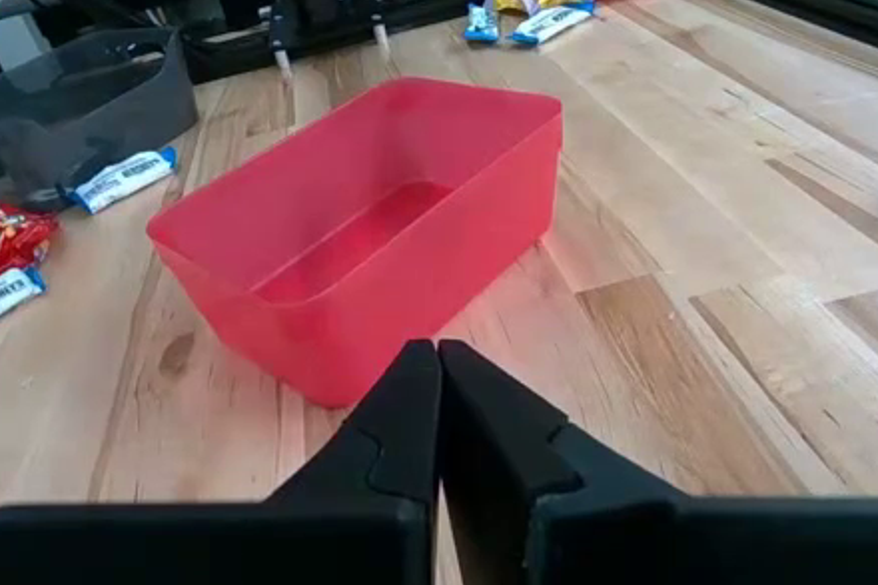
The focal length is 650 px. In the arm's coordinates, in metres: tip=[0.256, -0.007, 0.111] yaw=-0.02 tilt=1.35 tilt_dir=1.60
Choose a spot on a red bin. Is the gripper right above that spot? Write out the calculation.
Red bin: at (340, 244)
Where the gripper would land: below the picture
Error right in the picture ≈ -0.062 m
Error up in the picture ≈ 0.239 m
Picture right, in the arm's axes = (cos(yaw), sin(yaw)) = (cos(-0.02), sin(-0.02)) = (1.000, -0.020)
Picture up, in the arm's axes = (-sin(yaw), cos(yaw)) = (0.020, 1.000)
Move = error right × picture right + error up × picture up = -0.062 × (1.000, -0.020) + 0.239 × (0.020, 1.000) = (-0.057, 0.240) m
New position = tip + move = (0.256, -0.007) + (-0.057, 0.240) = (0.199, 0.233) m
Distance to move = √((-0.057)² + 0.240²) = 0.247 m
Lined up (within 0.02 m)? 0.247 ≥ 0.02, so no
